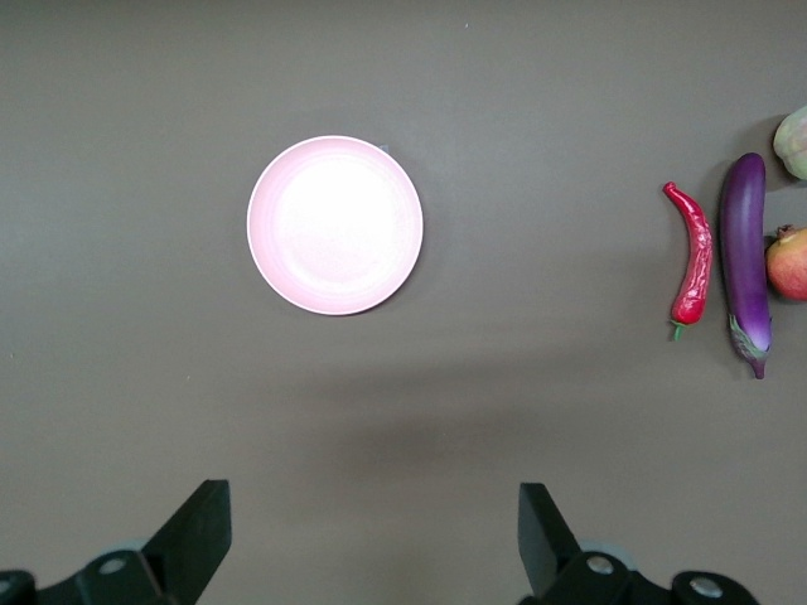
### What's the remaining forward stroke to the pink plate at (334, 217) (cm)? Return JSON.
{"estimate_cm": 41.0}

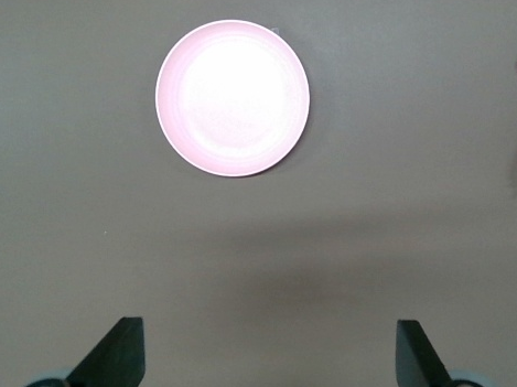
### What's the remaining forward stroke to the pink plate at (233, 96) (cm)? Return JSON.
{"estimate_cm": 40.9}

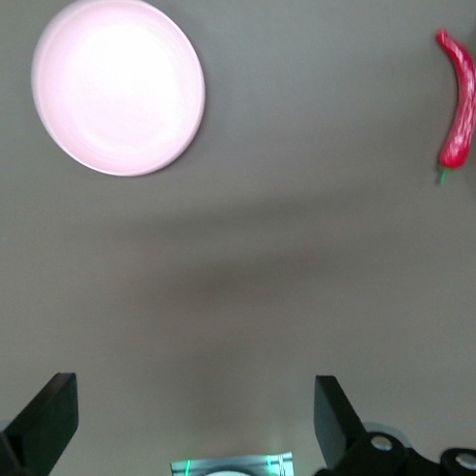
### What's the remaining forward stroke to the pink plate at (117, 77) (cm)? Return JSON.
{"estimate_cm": 33.3}

